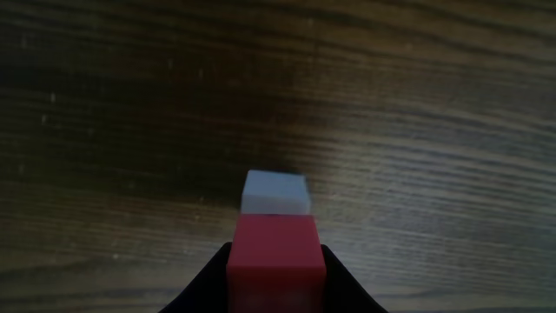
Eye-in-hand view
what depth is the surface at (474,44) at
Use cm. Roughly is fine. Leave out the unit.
12
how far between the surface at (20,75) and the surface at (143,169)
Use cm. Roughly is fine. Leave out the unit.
6
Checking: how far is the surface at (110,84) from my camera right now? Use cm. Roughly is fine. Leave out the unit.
12
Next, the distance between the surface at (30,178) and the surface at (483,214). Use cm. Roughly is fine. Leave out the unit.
22
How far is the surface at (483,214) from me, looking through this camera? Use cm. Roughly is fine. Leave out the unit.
14
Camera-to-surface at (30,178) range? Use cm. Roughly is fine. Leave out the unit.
13
